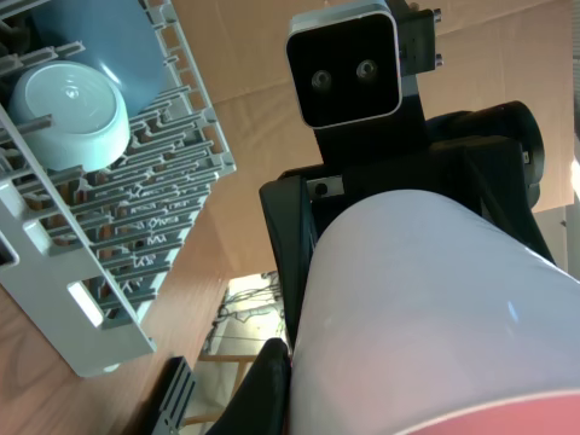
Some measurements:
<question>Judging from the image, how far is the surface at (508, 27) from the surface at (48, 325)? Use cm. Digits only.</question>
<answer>81</answer>
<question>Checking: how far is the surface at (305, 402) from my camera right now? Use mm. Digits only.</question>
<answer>63</answer>
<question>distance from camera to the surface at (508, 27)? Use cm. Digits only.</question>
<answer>67</answer>
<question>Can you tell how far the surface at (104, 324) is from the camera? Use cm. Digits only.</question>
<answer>41</answer>
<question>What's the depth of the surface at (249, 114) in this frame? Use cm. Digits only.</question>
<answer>80</answer>
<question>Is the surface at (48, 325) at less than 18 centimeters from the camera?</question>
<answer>No.</answer>
